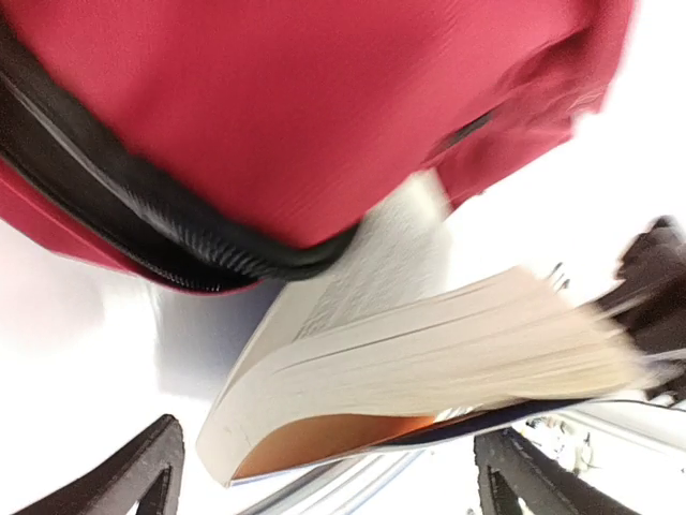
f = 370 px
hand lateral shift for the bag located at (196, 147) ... Left by 0.027 m.
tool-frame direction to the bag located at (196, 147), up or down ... Up.
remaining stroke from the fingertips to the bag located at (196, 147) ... 0.005 m.
